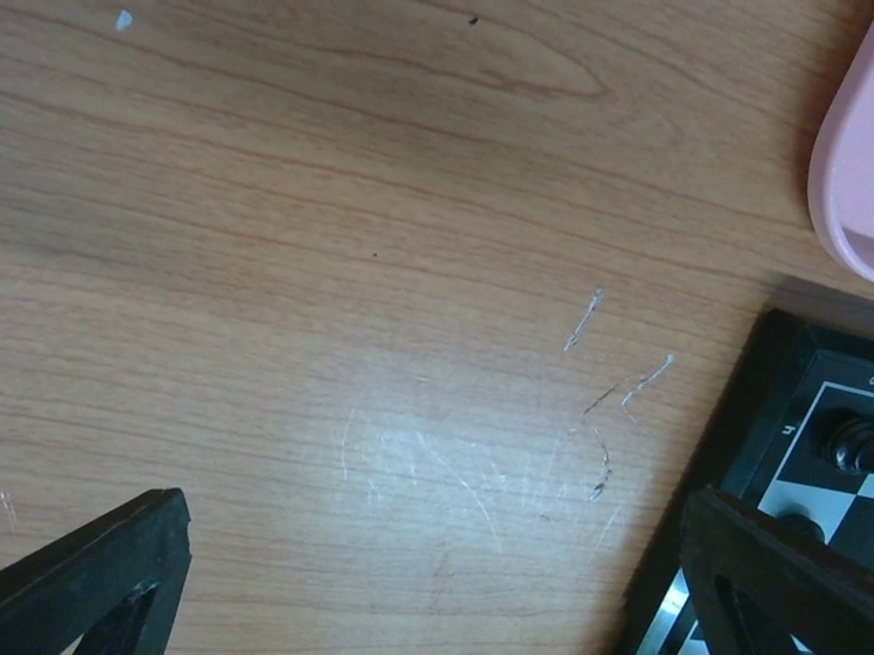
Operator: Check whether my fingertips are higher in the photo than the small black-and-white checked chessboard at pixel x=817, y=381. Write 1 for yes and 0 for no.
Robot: 0
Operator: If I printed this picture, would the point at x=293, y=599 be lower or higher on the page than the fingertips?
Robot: lower
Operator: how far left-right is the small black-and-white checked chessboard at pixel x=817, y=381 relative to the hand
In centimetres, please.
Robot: right by 10.7
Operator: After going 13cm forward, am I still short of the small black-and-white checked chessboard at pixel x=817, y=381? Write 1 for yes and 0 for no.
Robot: 0
